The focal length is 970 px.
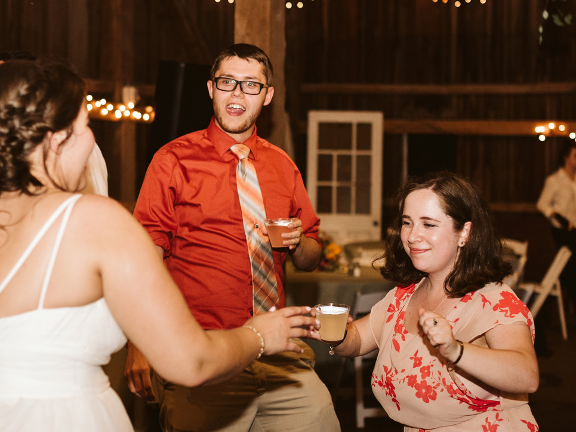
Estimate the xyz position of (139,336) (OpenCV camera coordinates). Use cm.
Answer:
(-24, 20, 159)

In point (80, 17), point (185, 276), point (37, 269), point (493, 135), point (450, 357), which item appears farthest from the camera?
point (493, 135)

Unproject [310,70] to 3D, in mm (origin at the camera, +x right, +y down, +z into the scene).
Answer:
(275, -1780, 11795)

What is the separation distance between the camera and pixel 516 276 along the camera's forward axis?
24.3ft

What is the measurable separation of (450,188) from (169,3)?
8.09 m

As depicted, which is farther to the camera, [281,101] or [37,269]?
[281,101]

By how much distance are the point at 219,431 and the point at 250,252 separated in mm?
539

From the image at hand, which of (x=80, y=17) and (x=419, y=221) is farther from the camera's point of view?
(x=80, y=17)

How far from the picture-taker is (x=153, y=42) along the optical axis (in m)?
10.1

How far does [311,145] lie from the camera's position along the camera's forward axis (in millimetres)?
10051

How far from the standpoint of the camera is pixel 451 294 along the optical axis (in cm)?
240

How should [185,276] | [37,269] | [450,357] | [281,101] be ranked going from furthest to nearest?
1. [281,101]
2. [185,276]
3. [450,357]
4. [37,269]

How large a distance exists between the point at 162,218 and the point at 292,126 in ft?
28.2

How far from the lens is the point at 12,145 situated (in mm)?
1567

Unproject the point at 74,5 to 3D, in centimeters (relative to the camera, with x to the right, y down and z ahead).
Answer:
(-208, -205, 927)

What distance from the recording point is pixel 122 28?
9.50m

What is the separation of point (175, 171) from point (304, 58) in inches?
355

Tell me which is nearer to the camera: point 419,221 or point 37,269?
point 37,269

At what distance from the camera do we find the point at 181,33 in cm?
1012

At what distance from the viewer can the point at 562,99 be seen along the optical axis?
10799mm

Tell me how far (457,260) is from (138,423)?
10.3 feet

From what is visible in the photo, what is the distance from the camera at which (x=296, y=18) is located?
11531 mm

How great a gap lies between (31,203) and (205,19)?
943 centimetres
